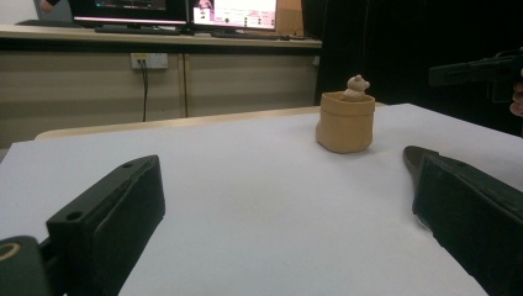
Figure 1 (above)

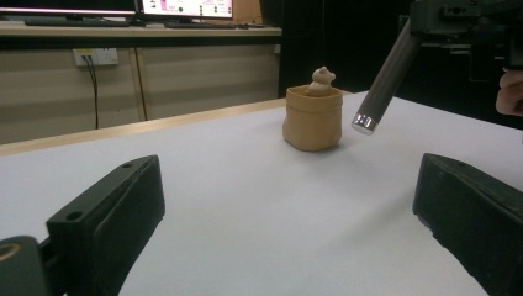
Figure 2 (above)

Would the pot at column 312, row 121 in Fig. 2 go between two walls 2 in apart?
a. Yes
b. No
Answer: b.
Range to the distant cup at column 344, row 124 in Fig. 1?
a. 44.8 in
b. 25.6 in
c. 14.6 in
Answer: c.
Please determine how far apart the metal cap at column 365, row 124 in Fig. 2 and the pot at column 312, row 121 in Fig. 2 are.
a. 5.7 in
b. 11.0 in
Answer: a.
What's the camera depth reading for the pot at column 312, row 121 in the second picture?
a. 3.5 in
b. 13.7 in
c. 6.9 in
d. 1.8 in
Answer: b.
